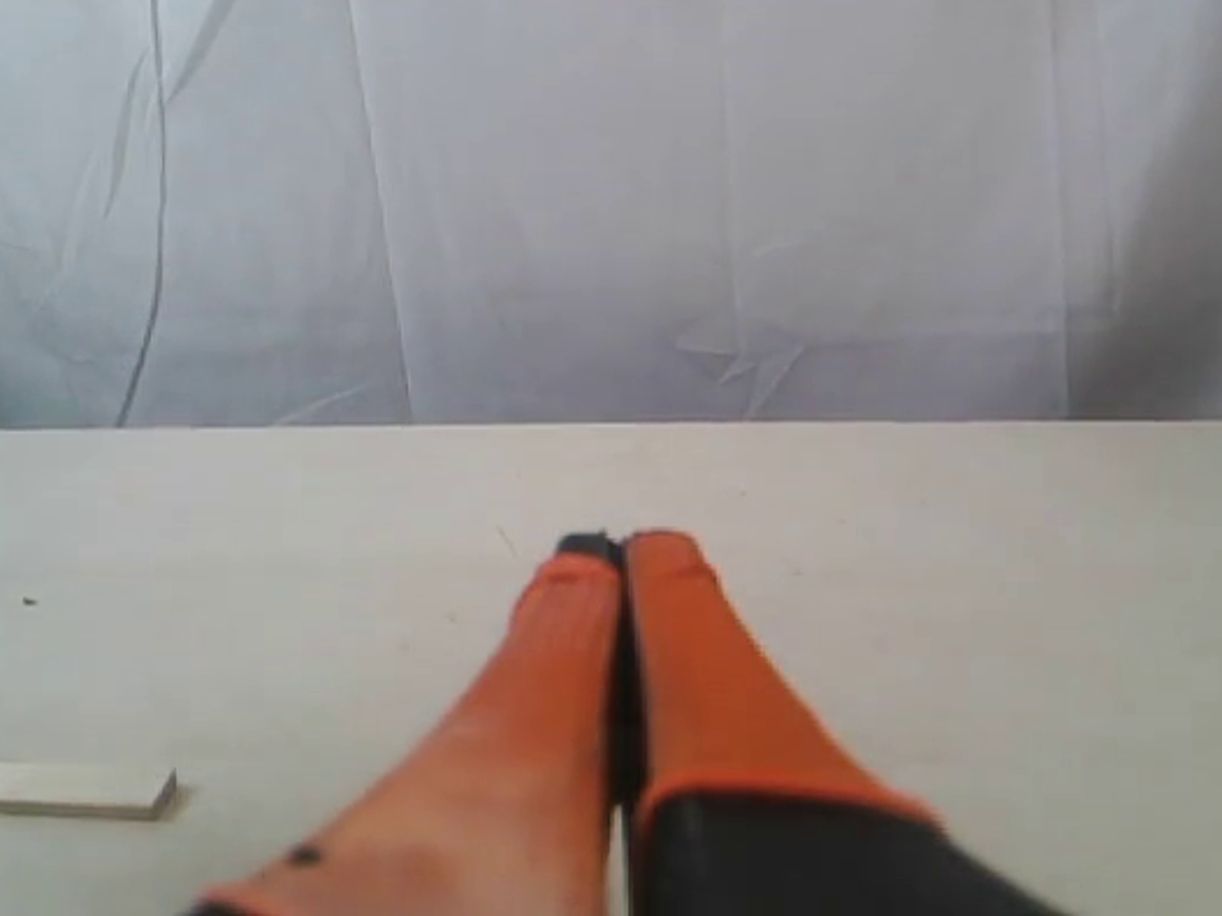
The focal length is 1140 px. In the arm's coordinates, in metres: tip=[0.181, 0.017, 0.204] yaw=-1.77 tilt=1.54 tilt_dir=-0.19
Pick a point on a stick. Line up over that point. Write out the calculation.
Stick: at (56, 794)
Where the gripper would land: below the picture
Gap right in the picture ≈ -0.229 m
Gap up in the picture ≈ 0.237 m
Picture right, in the arm's axes = (cos(yaw), sin(yaw)) = (cos(-1.77), sin(-1.77)) = (-0.198, -0.980)
Picture up, in the arm's axes = (-sin(yaw), cos(yaw)) = (0.980, -0.198)
Move = gap right × picture right + gap up × picture up = -0.229 × (-0.198, -0.980) + 0.237 × (0.980, -0.198) = (0.278, 0.177) m
Goal = tip + move = (0.181, 0.017) + (0.278, 0.177) = (0.459, 0.194) m
Length of the move = √(0.278² + 0.177²) = 0.330 m
Lined up before moving (within 0.02 m)? 0.330 ≥ 0.02, so no
